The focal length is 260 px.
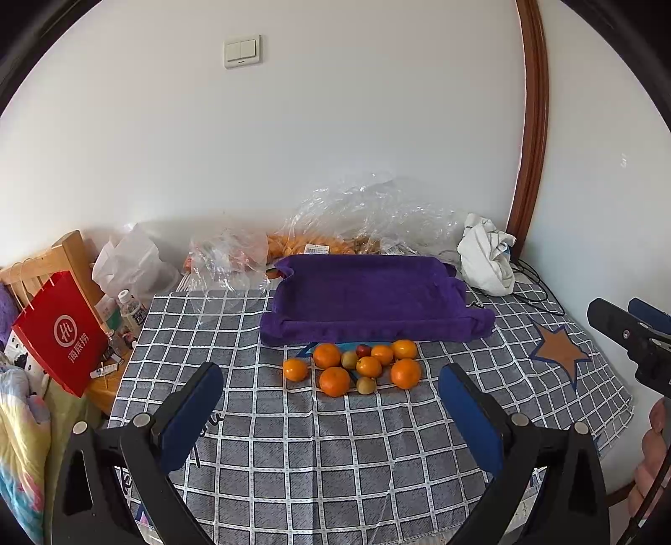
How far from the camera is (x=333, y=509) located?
0.668 ft

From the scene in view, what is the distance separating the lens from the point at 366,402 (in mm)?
318

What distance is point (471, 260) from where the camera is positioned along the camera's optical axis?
0.52m

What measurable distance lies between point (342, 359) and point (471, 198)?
0.61 meters

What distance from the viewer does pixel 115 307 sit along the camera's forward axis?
0.56 metres

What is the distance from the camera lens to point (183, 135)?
47.7 centimetres

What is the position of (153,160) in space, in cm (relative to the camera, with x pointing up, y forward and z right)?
(34.6, 49.7, -47.1)

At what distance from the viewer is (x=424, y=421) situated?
0.944 ft

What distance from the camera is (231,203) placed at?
23.70 inches

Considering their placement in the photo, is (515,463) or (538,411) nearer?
(515,463)

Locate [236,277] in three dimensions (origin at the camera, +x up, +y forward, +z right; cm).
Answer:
(2.8, 49.4, -19.1)

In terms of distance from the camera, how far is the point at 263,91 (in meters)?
0.45

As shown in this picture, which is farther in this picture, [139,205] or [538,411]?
[139,205]

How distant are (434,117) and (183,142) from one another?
2.085 feet

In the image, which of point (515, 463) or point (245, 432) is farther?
point (245, 432)

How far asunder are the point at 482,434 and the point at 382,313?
38.9 centimetres

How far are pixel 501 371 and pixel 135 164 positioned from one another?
3.139 ft
